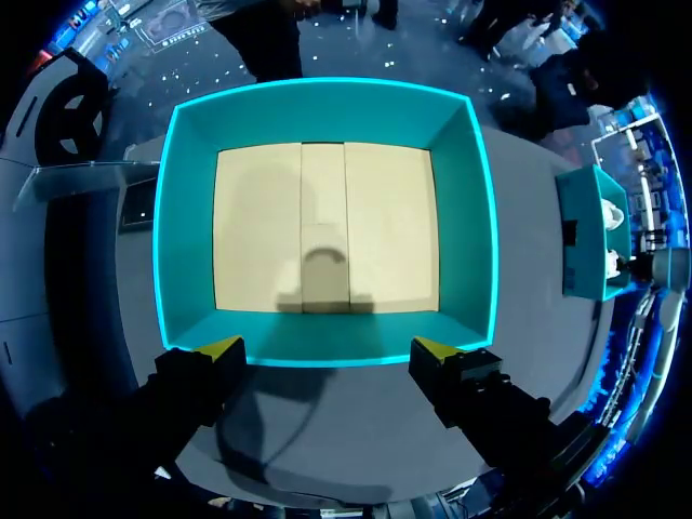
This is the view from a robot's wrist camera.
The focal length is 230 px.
> Checking: how far is the point at (481, 236) from my camera right now in inches?
8.8
> What's the depth of the point at (417, 79) in this frame in inches?
39.6
> depth from camera for the point at (412, 261)
(Unit: inches)
13.2
> Estimate the camera's range to the point at (148, 294). (Unit: inches)
12.7
